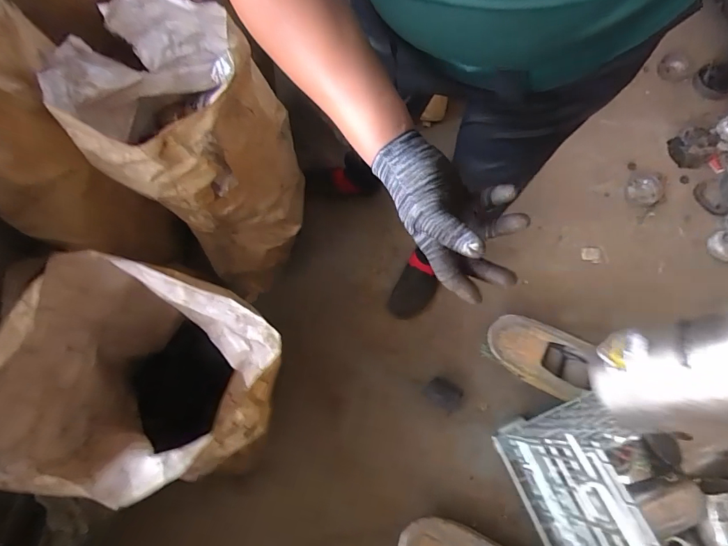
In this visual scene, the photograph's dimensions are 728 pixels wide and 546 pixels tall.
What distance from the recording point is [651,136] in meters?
1.433

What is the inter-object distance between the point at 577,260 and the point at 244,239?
3.134ft

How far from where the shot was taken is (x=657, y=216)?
1.322m

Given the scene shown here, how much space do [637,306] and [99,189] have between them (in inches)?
55.26

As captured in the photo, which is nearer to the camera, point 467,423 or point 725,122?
point 467,423

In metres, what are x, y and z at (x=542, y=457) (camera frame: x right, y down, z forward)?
(0.296, 0.307, 0.717)

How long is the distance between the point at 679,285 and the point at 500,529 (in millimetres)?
845

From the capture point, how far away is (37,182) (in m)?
0.850

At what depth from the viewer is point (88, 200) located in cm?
95.4

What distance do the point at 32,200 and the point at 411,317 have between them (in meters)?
0.890

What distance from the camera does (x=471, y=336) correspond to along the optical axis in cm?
124.0

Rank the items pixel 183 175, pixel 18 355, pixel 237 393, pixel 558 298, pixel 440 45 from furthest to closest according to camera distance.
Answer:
1. pixel 558 298
2. pixel 237 393
3. pixel 183 175
4. pixel 18 355
5. pixel 440 45

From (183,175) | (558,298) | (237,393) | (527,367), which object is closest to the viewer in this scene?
(183,175)

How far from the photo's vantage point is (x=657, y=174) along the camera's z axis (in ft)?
4.485

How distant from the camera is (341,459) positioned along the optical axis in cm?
109.6

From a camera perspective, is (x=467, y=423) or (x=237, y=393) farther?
(x=467, y=423)

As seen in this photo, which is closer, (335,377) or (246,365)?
(246,365)

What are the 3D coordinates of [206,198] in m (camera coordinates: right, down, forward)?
(-0.303, -0.145, 0.855)

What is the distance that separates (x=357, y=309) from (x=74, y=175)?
28.44 inches

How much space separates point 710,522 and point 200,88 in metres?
1.355

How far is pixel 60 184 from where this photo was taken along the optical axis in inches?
35.86

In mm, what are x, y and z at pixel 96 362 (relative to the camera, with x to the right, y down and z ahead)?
(-502, 168, 843)

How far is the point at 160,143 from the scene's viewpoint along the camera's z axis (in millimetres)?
704
